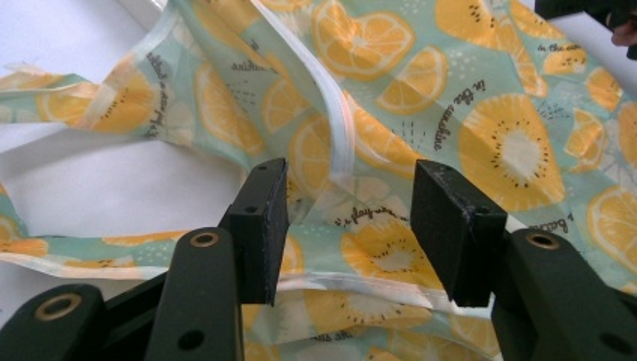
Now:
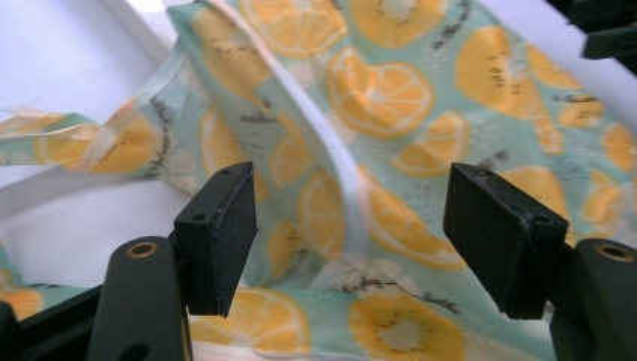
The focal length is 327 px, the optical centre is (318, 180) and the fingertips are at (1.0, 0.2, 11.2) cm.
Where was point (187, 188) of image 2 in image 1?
[186, 144]
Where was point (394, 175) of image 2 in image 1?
[380, 115]
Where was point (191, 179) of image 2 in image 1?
[189, 132]
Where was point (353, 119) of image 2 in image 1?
[338, 65]
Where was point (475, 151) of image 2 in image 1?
[454, 82]
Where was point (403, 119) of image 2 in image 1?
[385, 58]
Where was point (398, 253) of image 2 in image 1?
[385, 169]
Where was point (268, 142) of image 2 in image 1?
[258, 88]
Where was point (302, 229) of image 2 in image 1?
[295, 172]
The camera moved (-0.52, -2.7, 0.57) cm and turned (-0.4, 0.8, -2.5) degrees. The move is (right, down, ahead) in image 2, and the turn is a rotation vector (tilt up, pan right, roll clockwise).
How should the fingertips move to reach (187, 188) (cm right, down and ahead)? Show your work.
Match in image 1: (186, 144)
Lens distortion: small
With the camera's turn undone = (186, 144) rotated by (0.4, -0.8, 2.5) degrees = (182, 136)
Shift in y = 136 - 188 = -52 px
Pixels from centre = 136 - 180 = -44 px
Depth = (focal length * move down - pixels from centre * move ahead) / shift = (327 * (-2.7) - (-44) * 0.57) / (-52) = (-882.9 - (-25.08)) / (-52) = -857.82 / (-52) = 16.5 cm
Right of the camera = (x - centre x) * depth / focal length = (187 - 318) * 16.5 / 327 = -6.6 cm
Down from the camera = (y - centre y) * depth / focal length = (188 - 180) * 16.5 / 327 = 0.4 cm
Offset = (right, down, depth) - fingertips = (-6.6, 0.4, 16.5) - (1.0, 0.2, 11.2) = (-7.6, 0.2, 5.3) cm
Between the fingers? no
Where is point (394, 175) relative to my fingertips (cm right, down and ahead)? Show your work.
Match in image 1: (380, 115)
Lens distortion: small
With the camera's turn undone = (380, 115) rotated by (0.4, -0.8, 2.5) degrees = (378, 115)
Shift in y = 115 - 175 = -60 px
Pixels from centre = 115 - 180 = -65 px
Depth = (focal length * move down - pixels from centre * move ahead) / shift = (327 * (-2.7) - (-65) * 0.57) / (-60) = (-882.9 - (-37.05)) / (-60) = -845.85 / (-60) = 14.1 cm
Right of the camera = (x - centre x) * depth / focal length = (394 - 318) * 14.1 / 327 = 3.3 cm
Down from the camera = (y - centre y) * depth / focal length = (175 - 180) * 14.1 / 327 = -0.2 cm
Offset = (right, down, depth) - fingertips = (3.3, -0.2, 14.1) - (1.0, 0.2, 11.2) = (2.3, -0.4, 2.9) cm
Between the fingers? no
